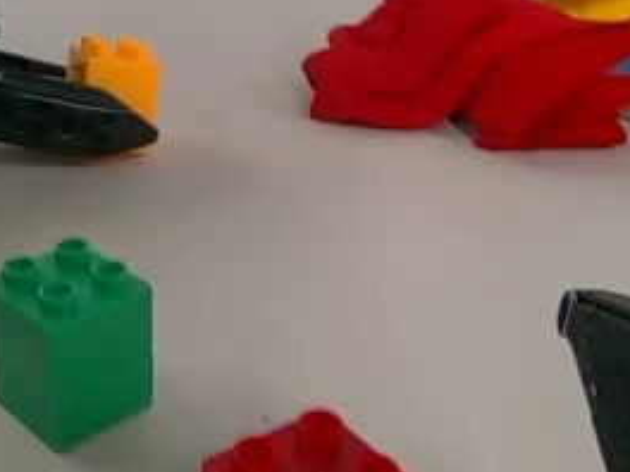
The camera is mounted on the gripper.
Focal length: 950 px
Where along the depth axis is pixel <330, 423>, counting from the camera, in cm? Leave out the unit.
19
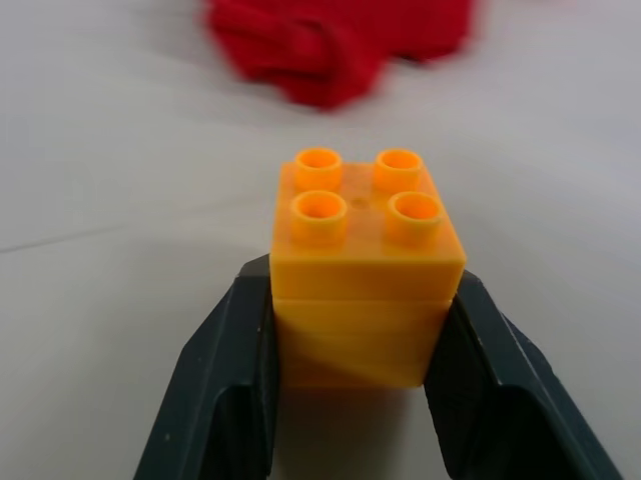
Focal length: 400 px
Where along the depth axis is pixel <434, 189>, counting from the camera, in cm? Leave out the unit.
8
